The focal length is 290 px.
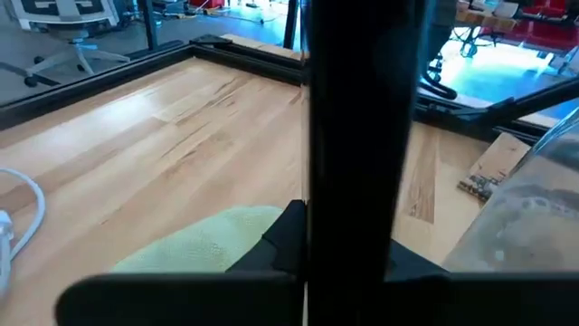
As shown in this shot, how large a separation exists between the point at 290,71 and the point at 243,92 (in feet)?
0.35

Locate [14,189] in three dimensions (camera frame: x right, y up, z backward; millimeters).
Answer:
(-240, -21, -252)

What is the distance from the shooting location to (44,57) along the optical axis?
2.43 meters

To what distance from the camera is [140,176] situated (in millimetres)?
287

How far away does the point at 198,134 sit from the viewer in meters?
0.35

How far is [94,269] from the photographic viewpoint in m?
0.21

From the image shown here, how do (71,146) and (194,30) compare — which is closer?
(71,146)

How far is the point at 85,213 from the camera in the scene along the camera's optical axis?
0.24 m

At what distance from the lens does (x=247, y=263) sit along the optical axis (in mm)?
63

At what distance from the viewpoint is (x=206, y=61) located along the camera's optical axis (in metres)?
0.55

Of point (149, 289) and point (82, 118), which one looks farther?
point (82, 118)

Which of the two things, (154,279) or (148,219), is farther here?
(148,219)

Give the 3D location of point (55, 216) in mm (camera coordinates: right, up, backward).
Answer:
(-193, -42, -237)

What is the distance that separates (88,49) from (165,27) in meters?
1.05

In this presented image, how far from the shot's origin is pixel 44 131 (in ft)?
1.06

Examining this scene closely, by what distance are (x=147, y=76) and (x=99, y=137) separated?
7.07 inches

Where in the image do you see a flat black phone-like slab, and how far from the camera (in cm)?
(362, 136), 5.0 cm

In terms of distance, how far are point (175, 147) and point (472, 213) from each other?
328 millimetres
